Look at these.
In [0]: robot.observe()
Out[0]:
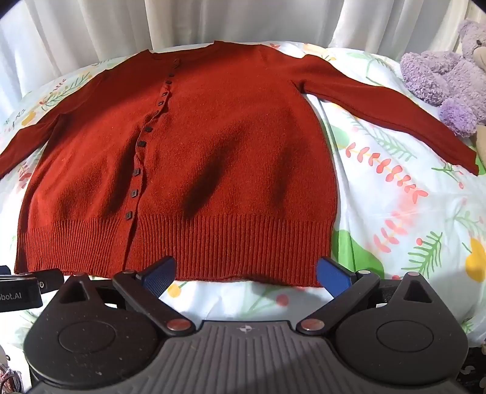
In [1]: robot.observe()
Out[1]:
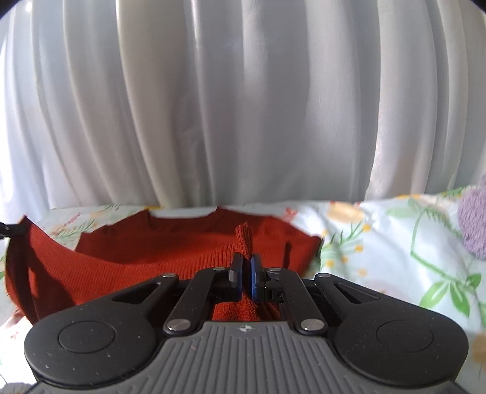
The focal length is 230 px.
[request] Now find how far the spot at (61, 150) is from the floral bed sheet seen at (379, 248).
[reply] 79.0 centimeters.
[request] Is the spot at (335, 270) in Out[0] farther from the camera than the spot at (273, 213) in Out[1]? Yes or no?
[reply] No.
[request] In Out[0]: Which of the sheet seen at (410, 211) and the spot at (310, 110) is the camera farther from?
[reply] The spot at (310, 110).
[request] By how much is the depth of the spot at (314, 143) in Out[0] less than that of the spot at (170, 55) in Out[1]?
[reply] 5.9 centimeters.
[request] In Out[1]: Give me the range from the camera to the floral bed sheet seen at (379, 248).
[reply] 29.4 centimeters.
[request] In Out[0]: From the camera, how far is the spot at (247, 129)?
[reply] 29.1 centimeters.
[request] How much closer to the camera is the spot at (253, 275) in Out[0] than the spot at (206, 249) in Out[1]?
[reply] 13.4 centimeters.
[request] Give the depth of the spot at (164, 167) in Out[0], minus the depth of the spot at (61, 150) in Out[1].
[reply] -21.4 centimeters.
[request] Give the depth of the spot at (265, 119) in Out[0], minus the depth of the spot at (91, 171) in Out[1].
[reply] -18.9 centimeters.
